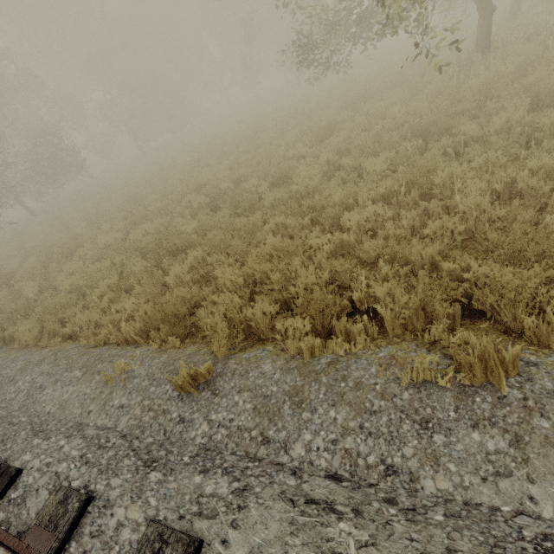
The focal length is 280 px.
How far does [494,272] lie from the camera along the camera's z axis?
2.91 metres

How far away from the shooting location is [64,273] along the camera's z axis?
8711 millimetres

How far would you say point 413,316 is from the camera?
3184 millimetres

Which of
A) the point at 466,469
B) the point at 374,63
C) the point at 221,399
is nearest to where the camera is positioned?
the point at 466,469

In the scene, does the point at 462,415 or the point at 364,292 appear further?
the point at 364,292

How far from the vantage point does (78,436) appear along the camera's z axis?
311 centimetres

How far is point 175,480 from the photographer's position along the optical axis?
227cm

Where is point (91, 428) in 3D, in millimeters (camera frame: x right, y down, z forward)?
(-2129, 1742, 3176)

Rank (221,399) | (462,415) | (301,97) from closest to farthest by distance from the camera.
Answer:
(462,415)
(221,399)
(301,97)

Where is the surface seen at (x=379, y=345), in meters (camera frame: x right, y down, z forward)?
(1.10, 0.74, 2.97)

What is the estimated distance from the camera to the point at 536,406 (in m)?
1.88

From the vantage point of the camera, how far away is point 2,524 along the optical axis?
8.35ft

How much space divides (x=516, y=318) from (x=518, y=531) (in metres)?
1.90

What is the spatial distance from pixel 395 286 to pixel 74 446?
13.1 ft

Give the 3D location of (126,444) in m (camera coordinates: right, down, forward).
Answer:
(-1.52, 1.69, 2.80)

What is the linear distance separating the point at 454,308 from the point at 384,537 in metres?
2.27

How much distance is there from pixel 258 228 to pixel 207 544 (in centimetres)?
515

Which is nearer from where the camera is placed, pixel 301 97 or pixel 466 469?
pixel 466 469

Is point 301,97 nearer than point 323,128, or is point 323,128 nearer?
point 323,128

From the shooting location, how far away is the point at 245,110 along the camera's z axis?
27.9 metres

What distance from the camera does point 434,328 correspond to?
2.89 m
